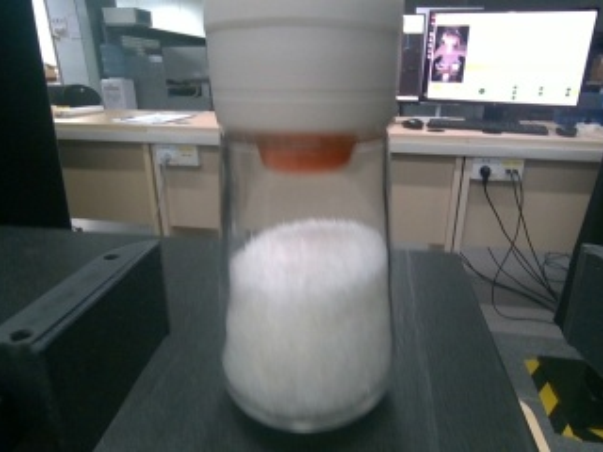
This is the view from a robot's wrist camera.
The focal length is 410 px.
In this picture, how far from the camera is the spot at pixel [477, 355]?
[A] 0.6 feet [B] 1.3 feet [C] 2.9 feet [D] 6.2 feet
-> [A] 0.6 feet
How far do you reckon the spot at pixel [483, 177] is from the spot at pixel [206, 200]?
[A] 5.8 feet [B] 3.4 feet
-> [B] 3.4 feet
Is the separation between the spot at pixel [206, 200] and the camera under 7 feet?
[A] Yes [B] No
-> [A] Yes
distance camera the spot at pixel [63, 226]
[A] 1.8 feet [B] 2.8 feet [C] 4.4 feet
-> [C] 4.4 feet
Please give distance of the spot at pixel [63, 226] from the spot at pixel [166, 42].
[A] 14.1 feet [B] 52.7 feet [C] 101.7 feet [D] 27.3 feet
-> [A] 14.1 feet
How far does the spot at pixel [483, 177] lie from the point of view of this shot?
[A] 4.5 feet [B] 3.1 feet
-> [A] 4.5 feet
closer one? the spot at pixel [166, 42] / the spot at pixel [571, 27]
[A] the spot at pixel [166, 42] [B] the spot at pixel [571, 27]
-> [B] the spot at pixel [571, 27]
